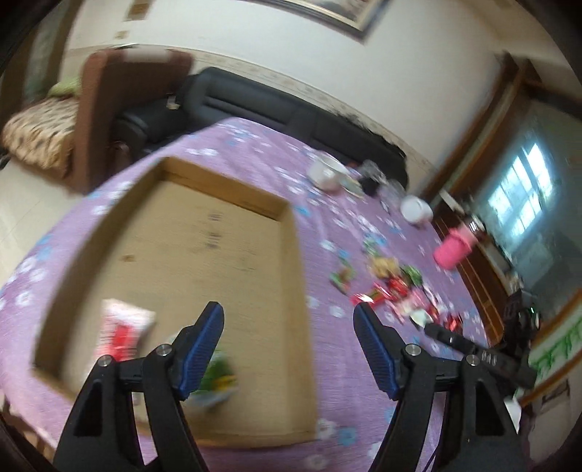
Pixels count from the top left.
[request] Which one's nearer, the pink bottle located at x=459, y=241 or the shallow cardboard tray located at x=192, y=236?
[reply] shallow cardboard tray
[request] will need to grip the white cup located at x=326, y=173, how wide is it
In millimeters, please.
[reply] 78
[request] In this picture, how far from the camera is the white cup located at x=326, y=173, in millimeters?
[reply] 454
